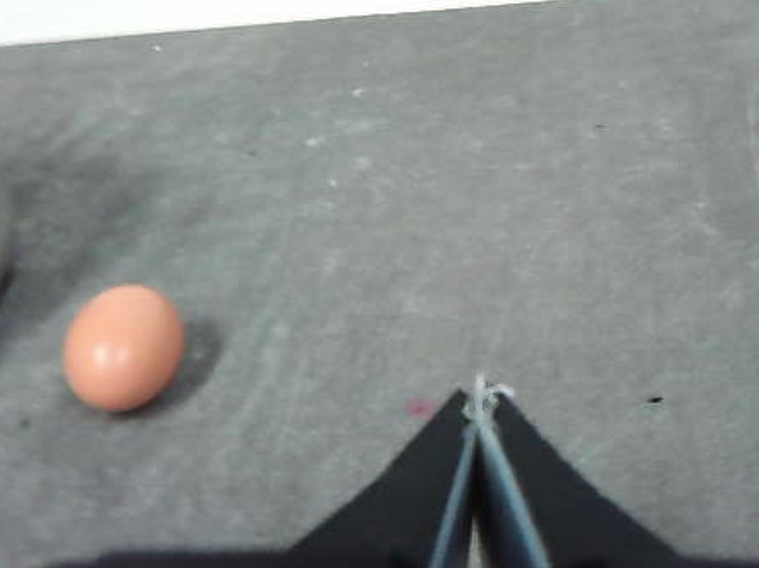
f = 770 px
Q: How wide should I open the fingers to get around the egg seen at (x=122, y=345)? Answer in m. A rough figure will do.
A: Around 0.04 meters
